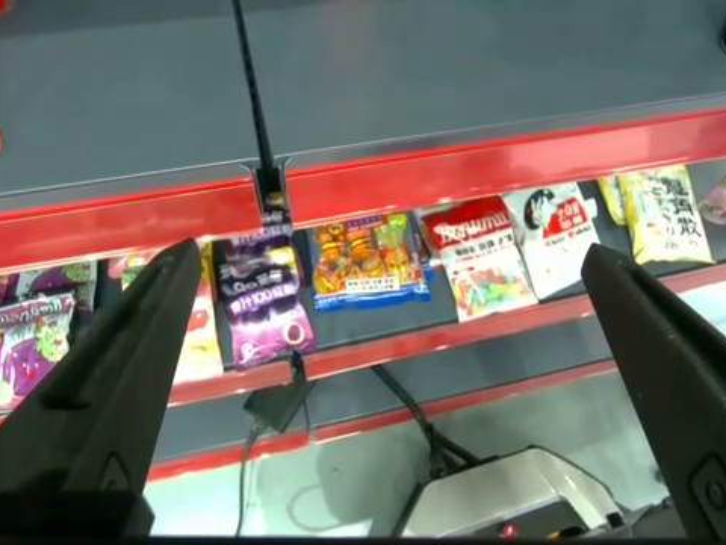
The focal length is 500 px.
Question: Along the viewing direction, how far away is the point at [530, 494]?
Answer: 930 millimeters, roughly.

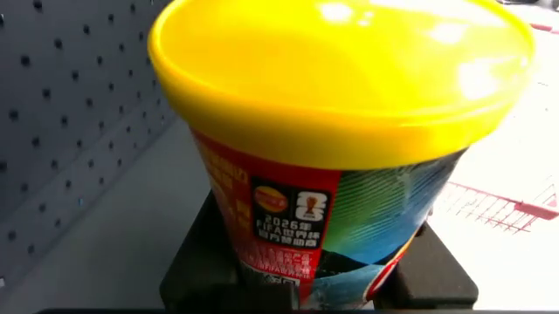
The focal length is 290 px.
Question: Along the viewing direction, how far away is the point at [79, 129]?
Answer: 229 millimeters, roughly.

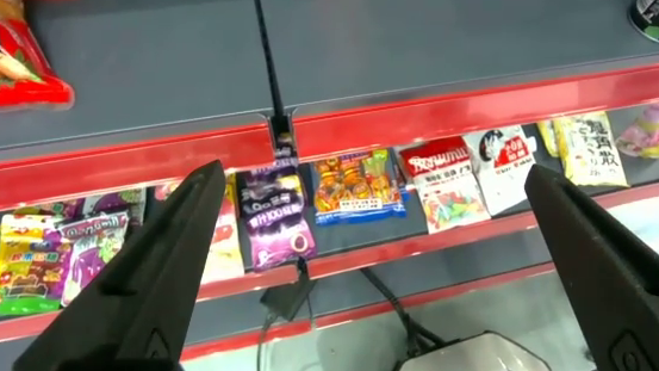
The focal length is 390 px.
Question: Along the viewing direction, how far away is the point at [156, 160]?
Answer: 301 millimeters, roughly.

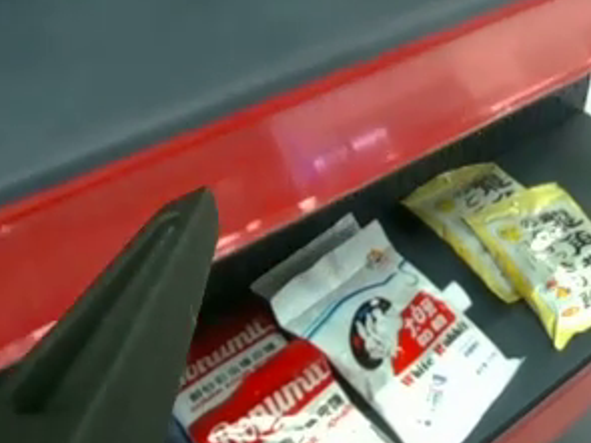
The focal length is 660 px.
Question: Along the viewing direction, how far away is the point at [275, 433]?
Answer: 539 millimeters, roughly.

